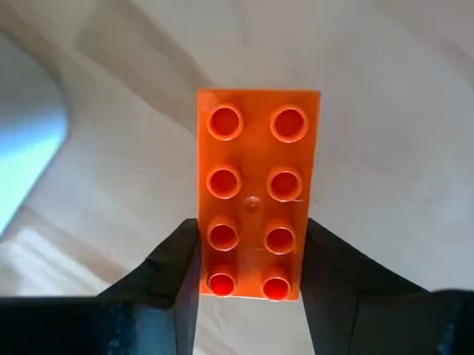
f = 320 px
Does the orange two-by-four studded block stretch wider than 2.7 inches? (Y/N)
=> N
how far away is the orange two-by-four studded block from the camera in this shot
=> 3.2 inches
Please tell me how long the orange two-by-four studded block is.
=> 2.3 inches
